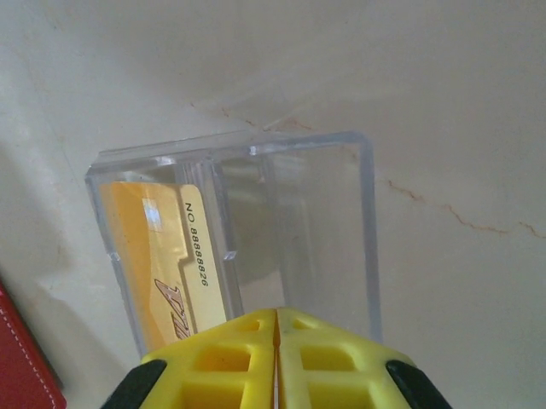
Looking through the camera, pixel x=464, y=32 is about 121 mm away.
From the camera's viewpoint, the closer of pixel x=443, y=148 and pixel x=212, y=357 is pixel x=212, y=357.
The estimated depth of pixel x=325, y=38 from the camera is 119 mm.
